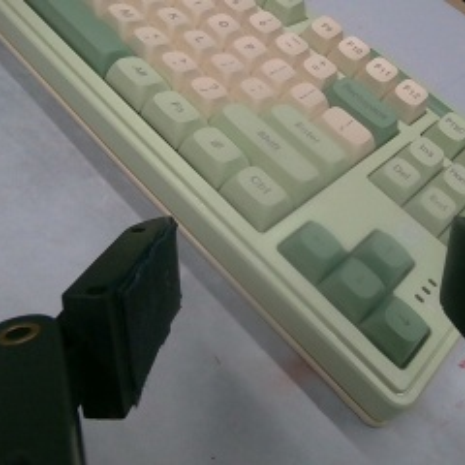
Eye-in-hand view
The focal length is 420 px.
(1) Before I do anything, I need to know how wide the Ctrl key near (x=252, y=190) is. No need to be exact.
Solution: 0.02 m
